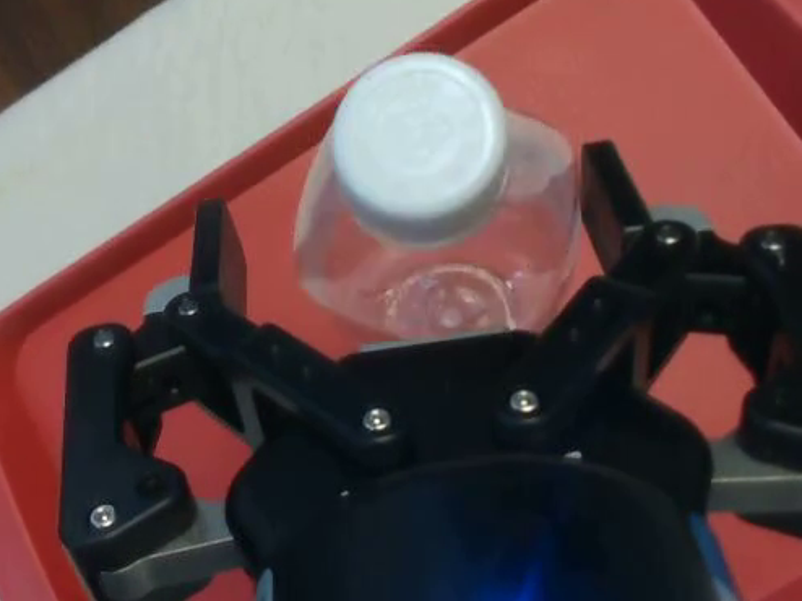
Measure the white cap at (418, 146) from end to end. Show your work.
Physical size ≈ 3.5 cm
Endpoints: (418, 54), (418, 242)
Apparent size = 242 − 54 = 188 px
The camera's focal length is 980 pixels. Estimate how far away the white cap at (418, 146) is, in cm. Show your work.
Depth = focal length × physical size / apparent size = 980 × 3.5 / 188 = 18.2 cm
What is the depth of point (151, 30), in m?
0.444
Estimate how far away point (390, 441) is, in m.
0.139
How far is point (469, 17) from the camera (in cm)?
40.3
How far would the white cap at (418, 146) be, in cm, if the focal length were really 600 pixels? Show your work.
Depth = focal length × physical size / apparent size = 600 × 3.5 / 188 = 11.2 cm
